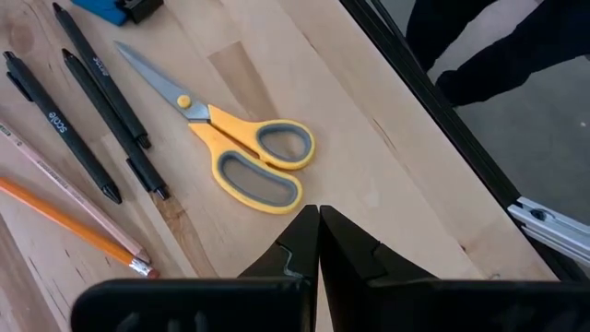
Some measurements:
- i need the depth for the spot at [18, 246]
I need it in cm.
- Somewhere near 20.1 centimetres.
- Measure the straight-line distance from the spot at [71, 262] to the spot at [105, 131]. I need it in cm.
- roughly 9.6 centimetres
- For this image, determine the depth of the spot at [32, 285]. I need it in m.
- Maybe 0.197 metres.
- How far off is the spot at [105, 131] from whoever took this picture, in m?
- 0.226 metres or so.
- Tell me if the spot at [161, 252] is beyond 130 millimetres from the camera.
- yes
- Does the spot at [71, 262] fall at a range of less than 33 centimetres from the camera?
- yes
